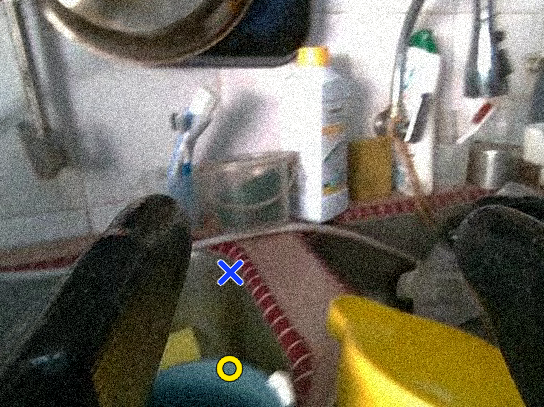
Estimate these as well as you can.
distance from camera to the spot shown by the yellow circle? About 199 mm.
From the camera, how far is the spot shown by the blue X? The camera is 509 mm from the spot shown by the blue X.
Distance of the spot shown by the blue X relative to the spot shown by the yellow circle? Looks like 311 mm.
